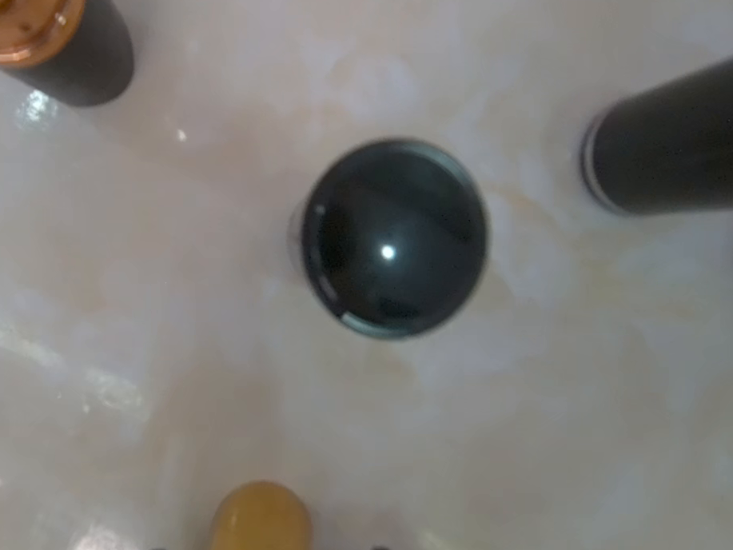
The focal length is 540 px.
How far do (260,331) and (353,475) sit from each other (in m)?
0.031

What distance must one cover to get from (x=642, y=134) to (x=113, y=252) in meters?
0.090

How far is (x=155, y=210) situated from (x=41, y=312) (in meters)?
0.028

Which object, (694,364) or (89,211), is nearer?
(89,211)

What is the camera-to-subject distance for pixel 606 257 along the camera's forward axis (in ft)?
0.357

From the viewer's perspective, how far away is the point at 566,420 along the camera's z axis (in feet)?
0.358

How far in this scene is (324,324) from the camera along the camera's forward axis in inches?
3.94

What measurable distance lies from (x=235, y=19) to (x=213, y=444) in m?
0.073

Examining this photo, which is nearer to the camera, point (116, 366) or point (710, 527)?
point (116, 366)

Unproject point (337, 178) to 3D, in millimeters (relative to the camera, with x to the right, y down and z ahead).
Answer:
(-3, -9, 56)

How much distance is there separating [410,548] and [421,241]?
0.072 m

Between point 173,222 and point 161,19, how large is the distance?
34mm

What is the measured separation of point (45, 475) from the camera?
0.302 feet

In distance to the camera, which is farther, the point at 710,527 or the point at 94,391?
the point at 710,527

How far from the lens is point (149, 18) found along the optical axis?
9.2 cm

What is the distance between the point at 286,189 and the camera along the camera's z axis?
9.8cm

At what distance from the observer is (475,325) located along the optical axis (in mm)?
105

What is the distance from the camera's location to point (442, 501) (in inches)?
4.16

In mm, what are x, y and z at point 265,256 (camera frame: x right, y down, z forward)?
(-19, -3, 98)

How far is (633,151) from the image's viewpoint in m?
0.094

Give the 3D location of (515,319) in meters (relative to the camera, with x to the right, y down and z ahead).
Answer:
(0.026, 0.008, 0.106)
